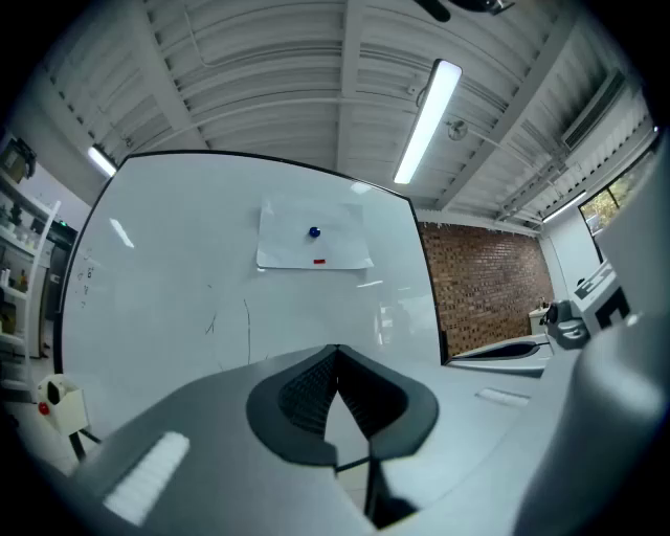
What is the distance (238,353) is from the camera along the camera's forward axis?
0.259 meters

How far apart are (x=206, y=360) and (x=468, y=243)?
9.819 ft

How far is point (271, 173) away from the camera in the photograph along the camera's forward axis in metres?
0.406

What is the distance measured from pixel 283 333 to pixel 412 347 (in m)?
0.368

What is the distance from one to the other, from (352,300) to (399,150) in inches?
74.02

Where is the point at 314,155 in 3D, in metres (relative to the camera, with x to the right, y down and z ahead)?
(-0.227, -1.236, 1.525)

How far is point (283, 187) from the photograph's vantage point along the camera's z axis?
40.5 centimetres

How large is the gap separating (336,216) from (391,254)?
0.205 metres

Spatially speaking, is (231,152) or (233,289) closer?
(233,289)

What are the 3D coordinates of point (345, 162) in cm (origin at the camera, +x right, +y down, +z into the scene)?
(11.6, -112.9, 152.2)

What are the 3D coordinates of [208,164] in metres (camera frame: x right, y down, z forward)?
(-0.368, -0.299, 0.339)

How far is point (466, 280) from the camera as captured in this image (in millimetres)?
1816

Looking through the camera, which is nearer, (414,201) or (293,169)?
(293,169)

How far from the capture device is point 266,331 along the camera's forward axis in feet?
0.960

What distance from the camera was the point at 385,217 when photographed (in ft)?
1.712

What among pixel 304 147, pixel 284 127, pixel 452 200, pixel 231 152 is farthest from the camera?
pixel 452 200

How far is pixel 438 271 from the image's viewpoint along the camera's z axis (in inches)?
71.56

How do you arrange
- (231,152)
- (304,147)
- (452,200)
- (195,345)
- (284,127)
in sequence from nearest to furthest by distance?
(195,345) → (231,152) → (284,127) → (304,147) → (452,200)

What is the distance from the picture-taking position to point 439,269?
1.830 meters

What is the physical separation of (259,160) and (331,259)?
0.380 m

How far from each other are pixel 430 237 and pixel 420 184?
0.748 m

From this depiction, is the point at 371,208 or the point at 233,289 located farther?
the point at 371,208

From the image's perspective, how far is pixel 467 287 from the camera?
5.839 ft
